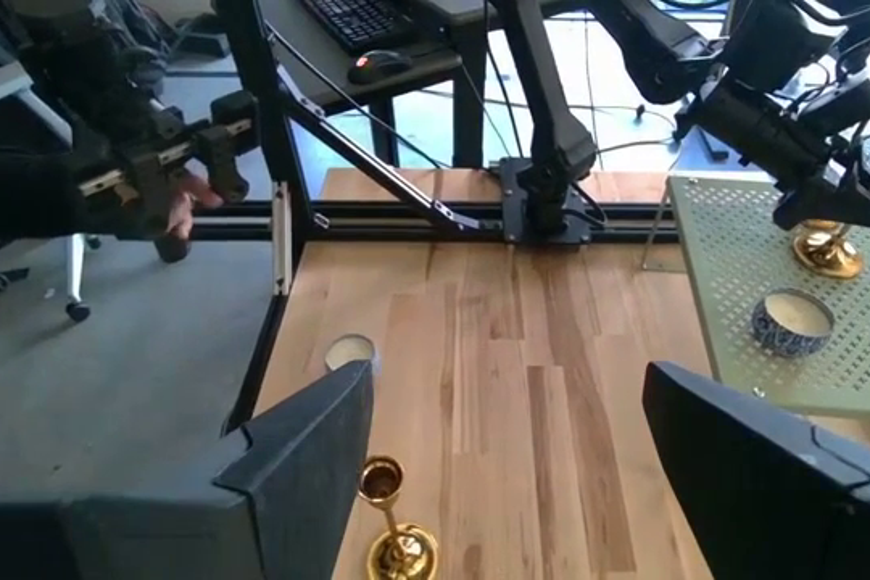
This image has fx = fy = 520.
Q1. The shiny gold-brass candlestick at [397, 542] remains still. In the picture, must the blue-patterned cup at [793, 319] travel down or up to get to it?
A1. Down

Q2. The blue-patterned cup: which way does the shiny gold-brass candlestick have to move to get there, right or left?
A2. Right

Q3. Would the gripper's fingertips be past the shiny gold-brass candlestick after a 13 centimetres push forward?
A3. No

